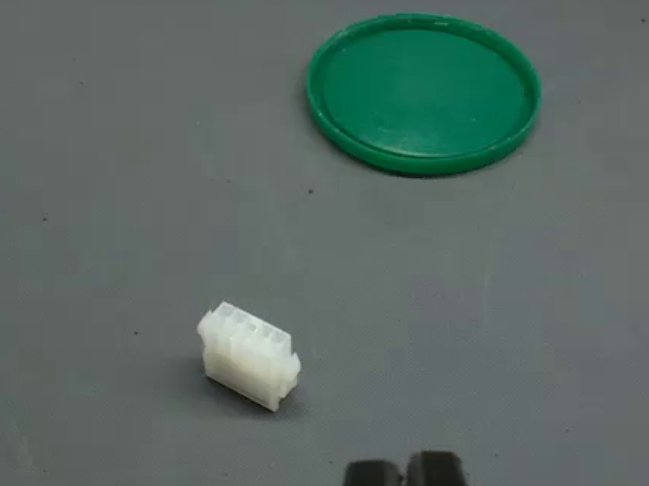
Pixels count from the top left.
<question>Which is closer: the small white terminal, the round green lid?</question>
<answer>small white terminal</answer>
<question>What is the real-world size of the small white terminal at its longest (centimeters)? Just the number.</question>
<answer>3.2</answer>
